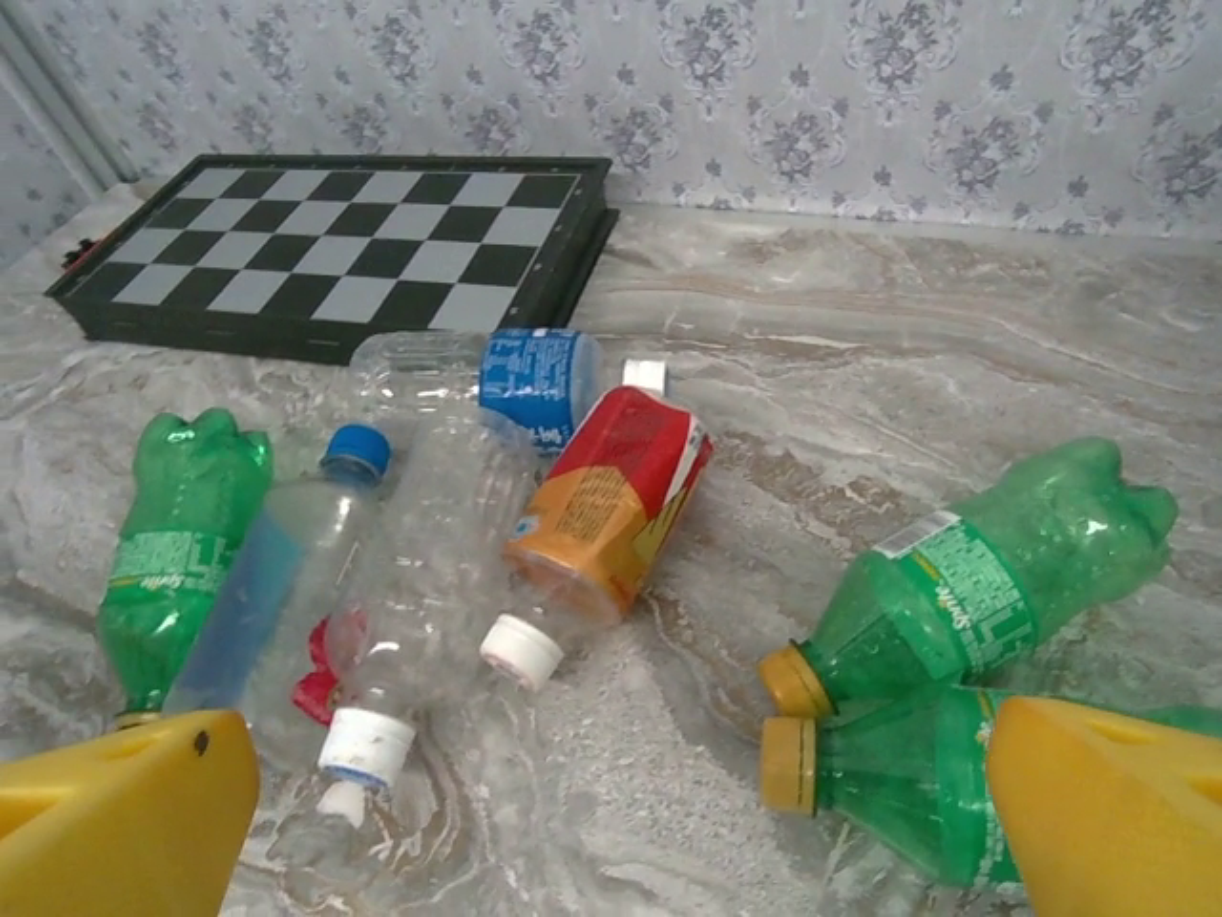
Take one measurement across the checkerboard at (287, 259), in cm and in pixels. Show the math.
Physical size ≈ 36.8 cm
Edges: (81, 259), (594, 259)
Apparent size = 594 - 81 = 513 px
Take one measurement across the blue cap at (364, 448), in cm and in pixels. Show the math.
Physical size ≈ 2.9 cm
Edges: (333, 438), (389, 456)
Apparent size = sqrt((389 - 333)^2 + (456 - 438)^2) = 59 px
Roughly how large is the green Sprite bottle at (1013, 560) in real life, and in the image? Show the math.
Physical size ≈ 15.4 cm
Edges: (774, 695), (1146, 487)
Apparent size = sqrt((1146 - 774)^2 + (695 - 487)^2) = 426 px
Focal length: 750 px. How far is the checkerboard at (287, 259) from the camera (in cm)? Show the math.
Depth = focal length * physical size / apparent size = 750 * 36.8 / 513 = 53.8 cm
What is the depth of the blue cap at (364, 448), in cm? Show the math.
Depth = focal length * physical size / apparent size = 750 * 2.9 / 59 = 36.9 cm
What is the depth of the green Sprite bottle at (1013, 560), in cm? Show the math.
Depth = focal length * physical size / apparent size = 750 * 15.4 / 426 = 27.1 cm
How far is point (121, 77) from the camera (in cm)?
64.5
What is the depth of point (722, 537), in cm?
35.2
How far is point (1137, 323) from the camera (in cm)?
40.0
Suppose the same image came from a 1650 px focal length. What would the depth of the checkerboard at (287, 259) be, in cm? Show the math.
Depth = focal length * physical size / apparent size = 1650 * 36.8 / 513 = 118.4 cm
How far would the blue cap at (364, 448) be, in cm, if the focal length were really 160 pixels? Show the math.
Depth = focal length * physical size / apparent size = 160 * 2.9 / 59 = 7.9 cm
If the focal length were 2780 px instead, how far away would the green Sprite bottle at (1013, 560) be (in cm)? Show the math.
Depth = focal length * physical size / apparent size = 2780 * 15.4 / 426 = 100.5 cm
